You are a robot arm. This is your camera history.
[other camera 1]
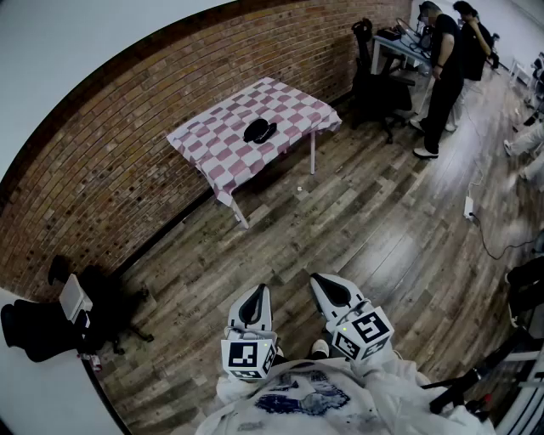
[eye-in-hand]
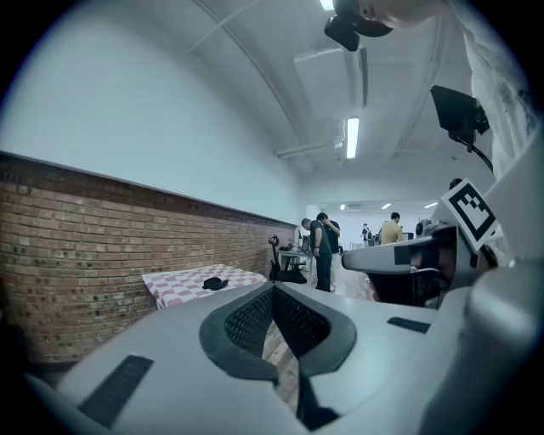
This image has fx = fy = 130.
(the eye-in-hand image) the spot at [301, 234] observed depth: 3.51 m
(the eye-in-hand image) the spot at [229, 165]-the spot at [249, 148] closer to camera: The spot at [229, 165]
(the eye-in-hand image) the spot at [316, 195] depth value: 3.61 m
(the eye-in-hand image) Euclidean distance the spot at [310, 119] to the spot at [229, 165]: 1.89 m
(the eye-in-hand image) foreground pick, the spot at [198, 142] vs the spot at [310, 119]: The spot at [198, 142]
